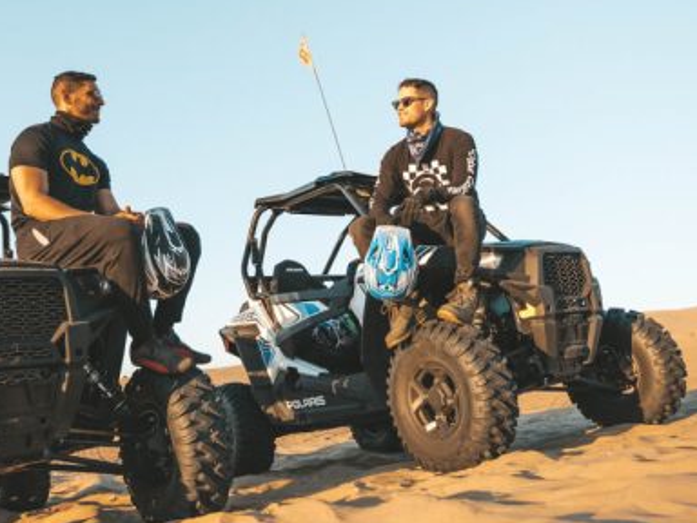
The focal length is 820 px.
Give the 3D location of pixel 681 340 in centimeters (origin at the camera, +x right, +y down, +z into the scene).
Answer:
(878, 207, 2268)

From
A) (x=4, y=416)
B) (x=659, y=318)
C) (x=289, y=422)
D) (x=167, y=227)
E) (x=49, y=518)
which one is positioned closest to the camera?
(x=4, y=416)

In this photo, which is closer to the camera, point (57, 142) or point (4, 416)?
point (4, 416)

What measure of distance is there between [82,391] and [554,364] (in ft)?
10.7

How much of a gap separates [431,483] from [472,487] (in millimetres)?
439

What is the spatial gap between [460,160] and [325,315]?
1644 millimetres

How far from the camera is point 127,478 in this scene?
14.6 ft

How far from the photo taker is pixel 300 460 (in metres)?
7.94

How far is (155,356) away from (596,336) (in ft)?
10.9

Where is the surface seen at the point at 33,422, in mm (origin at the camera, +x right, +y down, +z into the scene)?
(-1418, 723, 3625)

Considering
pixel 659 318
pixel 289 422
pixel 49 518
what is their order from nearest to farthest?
pixel 49 518 < pixel 289 422 < pixel 659 318

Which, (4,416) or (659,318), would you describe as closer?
(4,416)

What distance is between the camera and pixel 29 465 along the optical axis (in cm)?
375

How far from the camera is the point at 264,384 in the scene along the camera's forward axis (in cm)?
634

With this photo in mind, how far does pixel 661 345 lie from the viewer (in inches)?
251

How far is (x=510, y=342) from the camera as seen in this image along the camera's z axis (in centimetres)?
609

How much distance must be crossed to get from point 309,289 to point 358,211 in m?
0.93

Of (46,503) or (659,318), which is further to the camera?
(659,318)

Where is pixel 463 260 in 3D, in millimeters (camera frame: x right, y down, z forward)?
(753, -9, 5505)

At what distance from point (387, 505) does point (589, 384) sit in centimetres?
296

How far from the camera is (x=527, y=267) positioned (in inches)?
228

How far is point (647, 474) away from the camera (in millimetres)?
3937

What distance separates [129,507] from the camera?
5.36 metres
